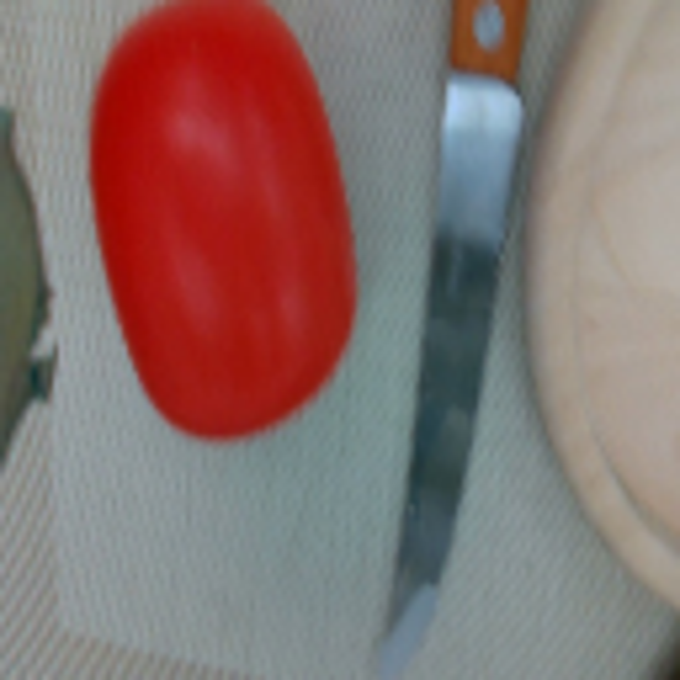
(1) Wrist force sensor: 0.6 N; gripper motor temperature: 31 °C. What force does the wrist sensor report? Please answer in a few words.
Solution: 0.6 N
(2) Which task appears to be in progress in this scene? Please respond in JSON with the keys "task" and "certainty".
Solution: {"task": "possibly food preparation or the sorting of kitchen items", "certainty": "low, as no action is visible"}
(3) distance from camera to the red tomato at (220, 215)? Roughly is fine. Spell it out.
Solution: Thirteen centimetres.
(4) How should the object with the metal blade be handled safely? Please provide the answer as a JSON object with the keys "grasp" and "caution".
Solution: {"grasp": "Hold it by the handle.", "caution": "Avoid contact with the edge and keep the tip pointed away from people."}
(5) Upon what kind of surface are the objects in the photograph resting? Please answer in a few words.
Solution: A light, woven-textured surface
